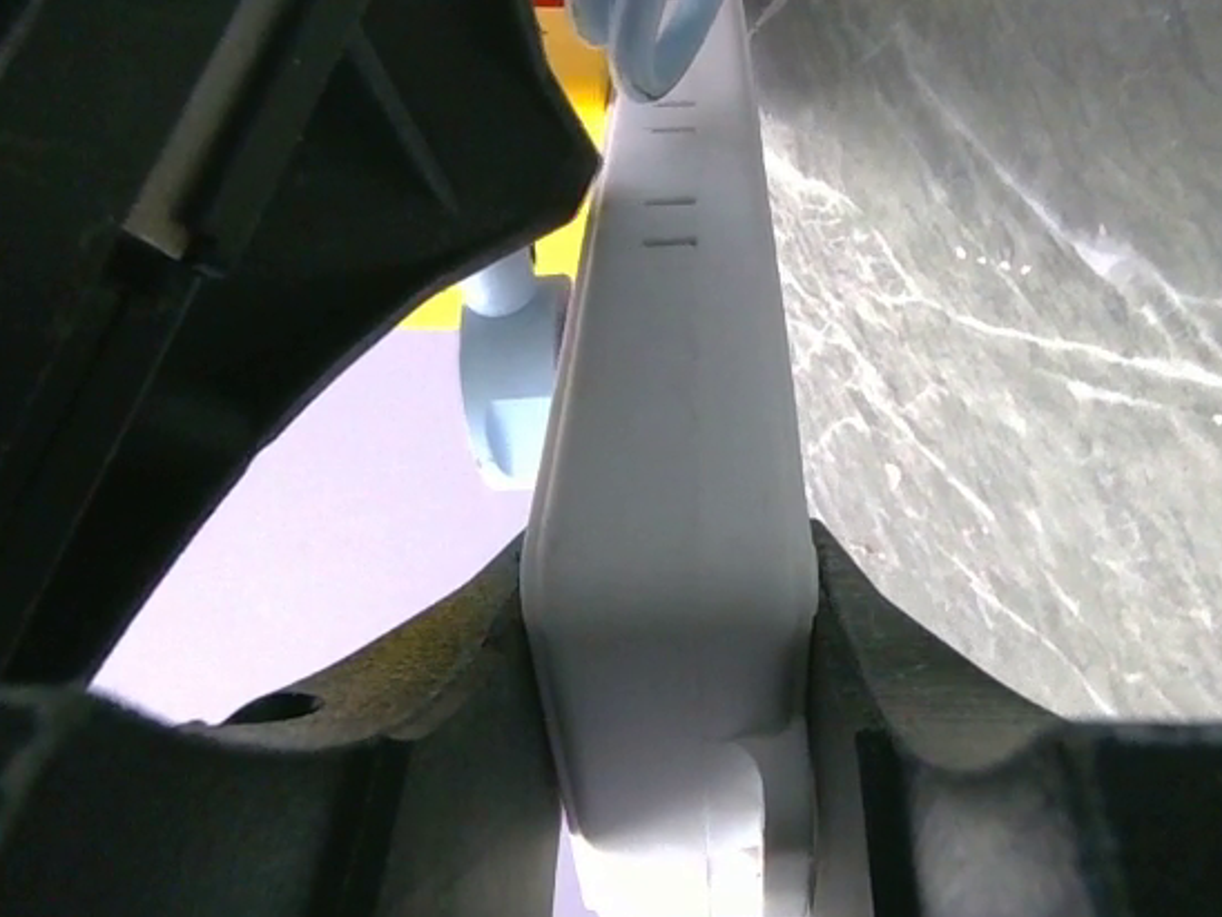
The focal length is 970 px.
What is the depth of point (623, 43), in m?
0.16
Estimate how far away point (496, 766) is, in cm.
8.4
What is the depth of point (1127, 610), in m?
0.29
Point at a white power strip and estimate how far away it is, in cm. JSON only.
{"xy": [670, 558], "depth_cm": 9.8}
